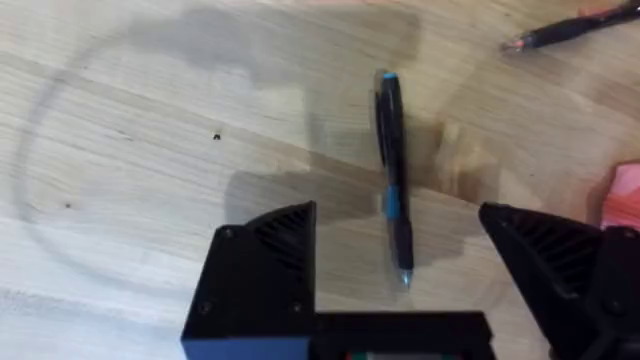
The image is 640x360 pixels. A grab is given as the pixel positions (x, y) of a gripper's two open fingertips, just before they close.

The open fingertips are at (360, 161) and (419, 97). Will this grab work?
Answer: No

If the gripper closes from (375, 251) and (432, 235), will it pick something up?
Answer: No

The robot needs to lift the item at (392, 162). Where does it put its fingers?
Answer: [[368, 186], [423, 176]]

